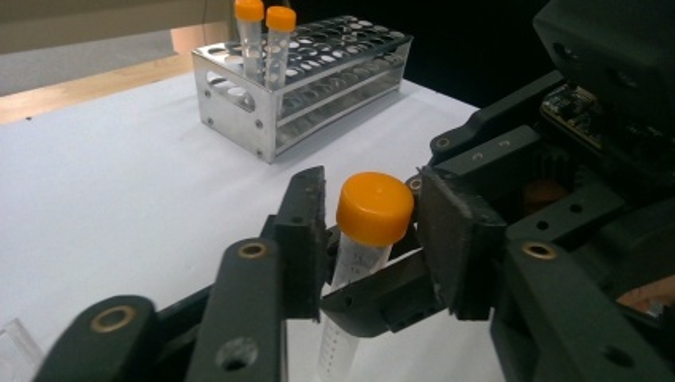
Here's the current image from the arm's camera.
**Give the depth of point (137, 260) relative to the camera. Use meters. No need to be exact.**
0.23 meters

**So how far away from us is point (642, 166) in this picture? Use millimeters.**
88 millimeters

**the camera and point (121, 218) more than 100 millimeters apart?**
yep

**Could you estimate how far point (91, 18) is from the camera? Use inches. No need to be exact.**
50 inches

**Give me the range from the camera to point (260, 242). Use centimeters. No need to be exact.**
7 centimeters

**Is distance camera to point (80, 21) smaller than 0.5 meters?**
nope

